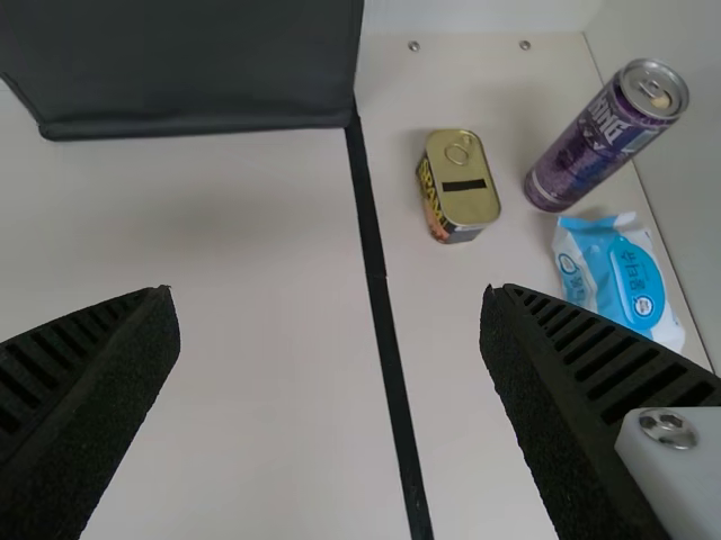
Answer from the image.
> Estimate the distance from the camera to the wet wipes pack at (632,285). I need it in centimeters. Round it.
37 cm
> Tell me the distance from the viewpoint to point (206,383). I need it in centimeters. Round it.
36 cm
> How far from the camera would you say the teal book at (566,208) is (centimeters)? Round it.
no teal book in this image
